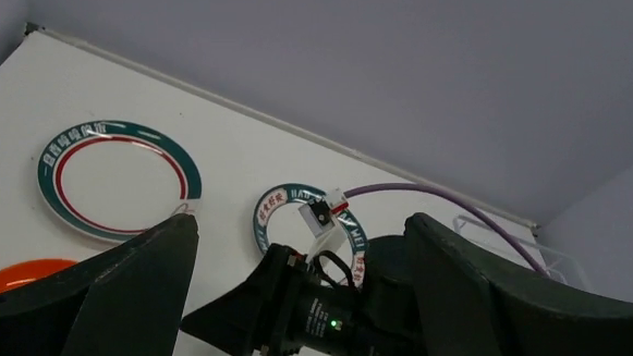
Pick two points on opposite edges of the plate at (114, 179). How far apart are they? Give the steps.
Real size ≈ 19.1 cm
Edges: (48, 203), (184, 149)
Apparent size = sqrt((184 - 48)^2 + (203 - 149)^2) = 146 px
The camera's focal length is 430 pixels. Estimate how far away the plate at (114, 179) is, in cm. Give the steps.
Depth = focal length * real size / apparent size = 430 * 19.1 / 146 = 56.3 cm
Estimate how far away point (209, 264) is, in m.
0.55
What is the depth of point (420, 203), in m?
0.87
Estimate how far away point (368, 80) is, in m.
0.77
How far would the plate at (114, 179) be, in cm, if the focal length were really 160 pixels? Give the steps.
Depth = focal length * real size / apparent size = 160 * 19.1 / 146 = 20.9 cm
